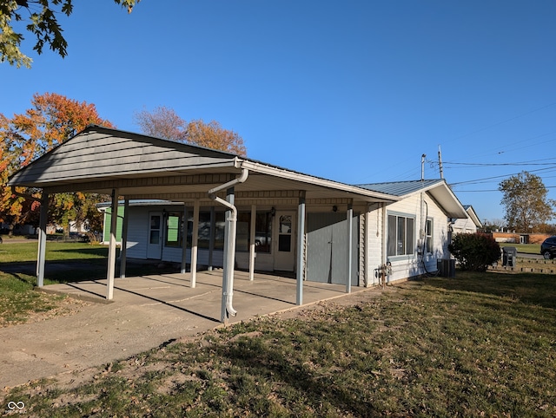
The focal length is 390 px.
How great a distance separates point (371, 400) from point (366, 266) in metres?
7.44

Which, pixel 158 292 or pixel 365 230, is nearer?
pixel 158 292

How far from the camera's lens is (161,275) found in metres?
12.4

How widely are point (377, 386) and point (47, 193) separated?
9242 mm

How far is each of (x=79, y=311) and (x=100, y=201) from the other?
26.0 m

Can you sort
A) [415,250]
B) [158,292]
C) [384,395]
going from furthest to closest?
[415,250], [158,292], [384,395]

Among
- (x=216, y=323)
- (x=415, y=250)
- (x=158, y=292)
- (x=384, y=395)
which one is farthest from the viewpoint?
(x=415, y=250)

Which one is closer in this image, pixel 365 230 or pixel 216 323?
pixel 216 323

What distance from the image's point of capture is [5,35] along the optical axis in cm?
572

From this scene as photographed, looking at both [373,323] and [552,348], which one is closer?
[552,348]

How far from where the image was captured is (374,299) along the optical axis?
8.78 metres

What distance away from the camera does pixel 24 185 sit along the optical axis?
364 inches

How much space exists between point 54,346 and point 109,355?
93cm

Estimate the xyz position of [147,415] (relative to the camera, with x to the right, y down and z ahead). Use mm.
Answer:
(-1064, 1687, 3148)

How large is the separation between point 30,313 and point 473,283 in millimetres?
11880

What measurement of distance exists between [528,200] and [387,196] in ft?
178

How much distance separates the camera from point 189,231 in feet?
51.1

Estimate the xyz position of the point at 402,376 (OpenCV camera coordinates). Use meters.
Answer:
(1.34, 1.80, 4.15)

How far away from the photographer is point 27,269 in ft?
42.1

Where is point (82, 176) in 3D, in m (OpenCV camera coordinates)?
(-3.96, -0.66, 7.82)

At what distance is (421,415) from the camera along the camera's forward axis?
327 centimetres

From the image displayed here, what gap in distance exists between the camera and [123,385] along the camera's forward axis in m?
3.69

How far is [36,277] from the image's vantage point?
10656 mm
